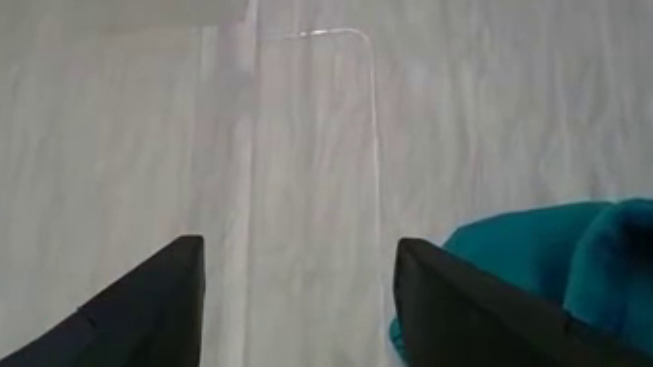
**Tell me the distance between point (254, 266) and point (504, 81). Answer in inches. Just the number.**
4.1

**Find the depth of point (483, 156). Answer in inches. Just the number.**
8.3

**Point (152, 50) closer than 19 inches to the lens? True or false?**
true

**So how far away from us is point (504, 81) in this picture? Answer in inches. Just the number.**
8.6

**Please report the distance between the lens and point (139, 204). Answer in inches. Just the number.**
8.7

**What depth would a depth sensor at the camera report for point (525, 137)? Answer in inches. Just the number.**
8.3

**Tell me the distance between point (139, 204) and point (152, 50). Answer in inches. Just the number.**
2.6

